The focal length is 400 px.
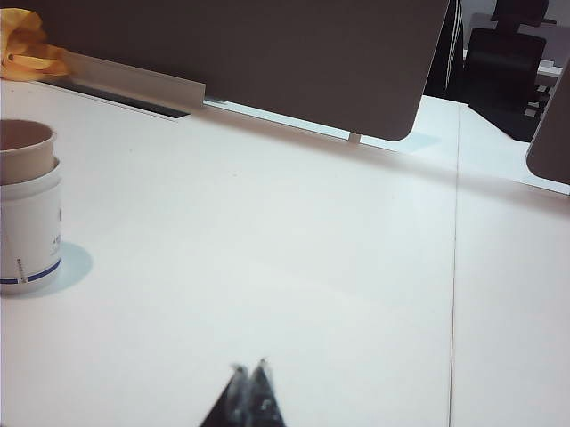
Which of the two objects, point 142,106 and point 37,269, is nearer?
point 37,269

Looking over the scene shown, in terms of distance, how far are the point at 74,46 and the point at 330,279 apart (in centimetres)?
87.7

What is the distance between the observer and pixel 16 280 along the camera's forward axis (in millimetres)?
311

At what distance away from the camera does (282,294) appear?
36.4cm

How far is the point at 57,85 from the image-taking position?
2.819 ft

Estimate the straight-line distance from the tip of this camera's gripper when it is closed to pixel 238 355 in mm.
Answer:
214

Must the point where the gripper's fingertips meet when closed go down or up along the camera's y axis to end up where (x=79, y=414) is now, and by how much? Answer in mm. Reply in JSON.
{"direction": "down", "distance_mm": 83}

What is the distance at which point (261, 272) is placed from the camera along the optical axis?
15.28 inches

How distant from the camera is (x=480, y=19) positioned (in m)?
2.721

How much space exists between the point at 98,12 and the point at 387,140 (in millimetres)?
674

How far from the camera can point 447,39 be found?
8.307 feet

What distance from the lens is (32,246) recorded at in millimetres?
305

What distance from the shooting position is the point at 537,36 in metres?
2.592

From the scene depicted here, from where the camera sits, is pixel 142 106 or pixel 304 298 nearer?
pixel 304 298

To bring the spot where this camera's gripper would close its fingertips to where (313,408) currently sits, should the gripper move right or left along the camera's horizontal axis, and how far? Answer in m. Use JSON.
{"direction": "right", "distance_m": 0.024}

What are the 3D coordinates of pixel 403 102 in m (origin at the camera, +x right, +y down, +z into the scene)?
(0.207, -0.199, 0.738)

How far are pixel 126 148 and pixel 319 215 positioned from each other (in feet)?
1.051

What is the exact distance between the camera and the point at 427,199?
0.604 meters

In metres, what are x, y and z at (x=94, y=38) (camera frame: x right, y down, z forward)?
(-0.434, -0.386, 0.905)

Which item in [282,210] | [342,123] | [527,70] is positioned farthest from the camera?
[527,70]

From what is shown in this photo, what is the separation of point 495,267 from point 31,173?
455 millimetres

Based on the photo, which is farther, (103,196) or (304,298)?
(103,196)

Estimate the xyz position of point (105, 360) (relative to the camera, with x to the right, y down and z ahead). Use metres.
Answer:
(-0.125, 0.101, 0.276)

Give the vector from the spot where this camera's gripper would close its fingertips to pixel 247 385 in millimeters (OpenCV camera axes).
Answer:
(0, -1, -11)

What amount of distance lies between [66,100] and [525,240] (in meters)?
0.817

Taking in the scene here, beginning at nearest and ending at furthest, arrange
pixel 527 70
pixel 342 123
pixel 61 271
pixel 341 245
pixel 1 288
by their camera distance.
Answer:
pixel 1 288 → pixel 61 271 → pixel 341 245 → pixel 342 123 → pixel 527 70

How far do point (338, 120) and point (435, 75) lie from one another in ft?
7.045
